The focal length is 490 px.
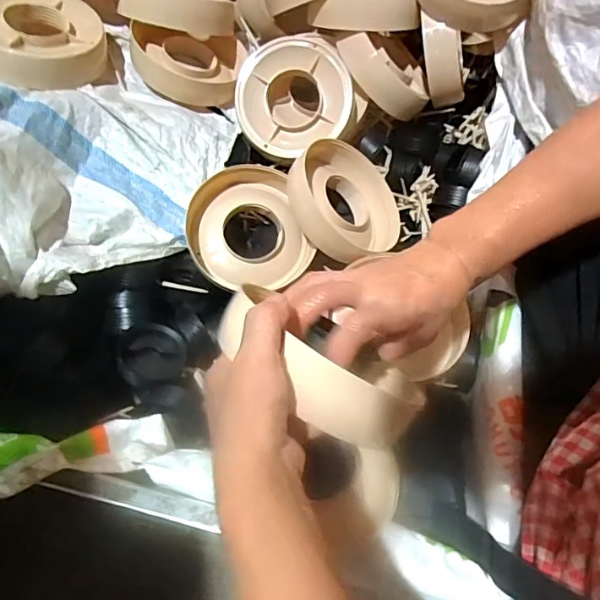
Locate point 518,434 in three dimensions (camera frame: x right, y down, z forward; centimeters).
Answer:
(20.6, 12.7, 45.9)

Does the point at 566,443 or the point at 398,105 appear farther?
the point at 398,105

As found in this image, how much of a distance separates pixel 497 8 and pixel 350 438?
1.840 ft

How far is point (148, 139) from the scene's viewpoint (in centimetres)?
60.8

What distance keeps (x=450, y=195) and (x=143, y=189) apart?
0.406 meters

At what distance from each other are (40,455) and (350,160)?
0.483m

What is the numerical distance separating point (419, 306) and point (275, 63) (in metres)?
0.425

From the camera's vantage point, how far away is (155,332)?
1.876ft

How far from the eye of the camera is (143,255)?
56.6 cm

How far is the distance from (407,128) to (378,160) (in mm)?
63

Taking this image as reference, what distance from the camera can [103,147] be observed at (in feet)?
1.978

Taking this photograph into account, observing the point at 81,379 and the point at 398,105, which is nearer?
the point at 81,379

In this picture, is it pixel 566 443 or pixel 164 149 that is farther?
pixel 164 149

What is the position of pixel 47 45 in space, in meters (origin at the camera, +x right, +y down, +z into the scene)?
(-0.304, -0.307, 0.586)

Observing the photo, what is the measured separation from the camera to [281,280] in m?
0.603

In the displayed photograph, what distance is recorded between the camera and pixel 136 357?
55.6 cm

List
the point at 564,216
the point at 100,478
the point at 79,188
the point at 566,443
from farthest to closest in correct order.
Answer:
1. the point at 79,188
2. the point at 100,478
3. the point at 566,443
4. the point at 564,216

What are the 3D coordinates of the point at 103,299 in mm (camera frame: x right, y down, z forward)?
(-230, 0, 569)

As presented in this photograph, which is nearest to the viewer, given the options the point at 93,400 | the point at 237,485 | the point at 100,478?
the point at 237,485

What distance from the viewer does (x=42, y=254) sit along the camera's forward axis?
506mm

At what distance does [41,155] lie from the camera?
0.561m

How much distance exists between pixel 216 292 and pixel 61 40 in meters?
0.359

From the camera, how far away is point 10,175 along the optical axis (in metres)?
0.516
